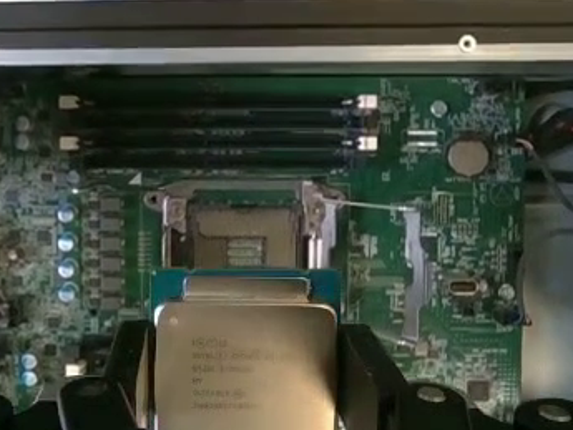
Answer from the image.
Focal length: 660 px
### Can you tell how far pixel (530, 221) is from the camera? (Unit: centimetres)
around 37.1 centimetres

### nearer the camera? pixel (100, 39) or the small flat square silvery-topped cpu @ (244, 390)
the small flat square silvery-topped cpu @ (244, 390)

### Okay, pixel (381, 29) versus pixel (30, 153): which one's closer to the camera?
pixel (381, 29)

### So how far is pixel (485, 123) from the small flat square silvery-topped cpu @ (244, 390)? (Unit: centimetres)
around 25.5 centimetres

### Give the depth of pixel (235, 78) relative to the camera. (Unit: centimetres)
around 33.3 centimetres

